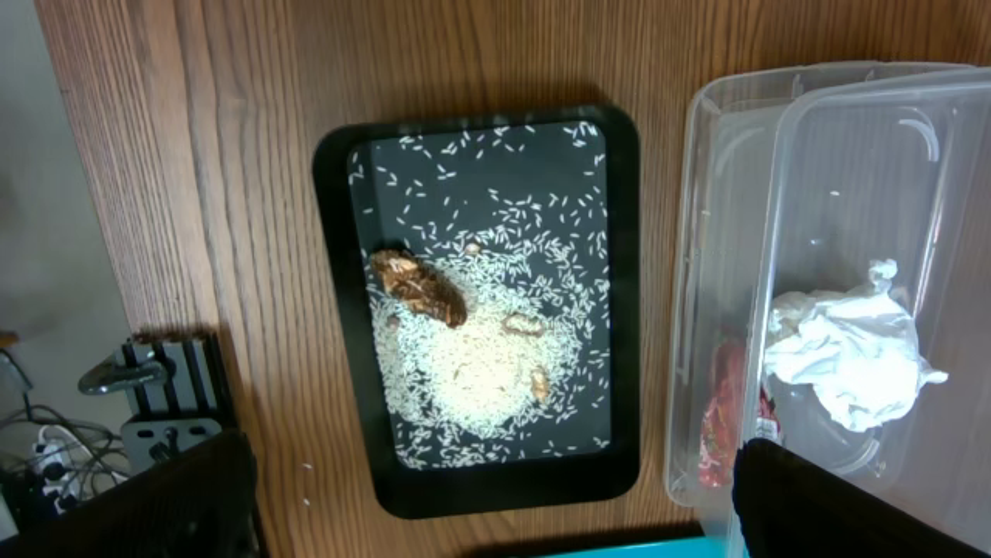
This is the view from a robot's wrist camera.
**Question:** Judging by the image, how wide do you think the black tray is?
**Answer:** About 20.6 cm across.

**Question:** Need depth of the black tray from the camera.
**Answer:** 39.4 cm from the camera.

